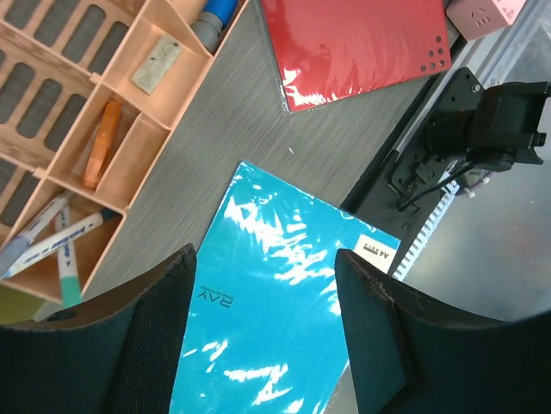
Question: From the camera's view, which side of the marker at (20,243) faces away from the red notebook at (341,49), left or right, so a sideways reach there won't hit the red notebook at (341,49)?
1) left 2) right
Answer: 1

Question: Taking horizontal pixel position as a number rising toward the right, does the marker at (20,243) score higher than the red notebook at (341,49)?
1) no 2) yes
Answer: 1

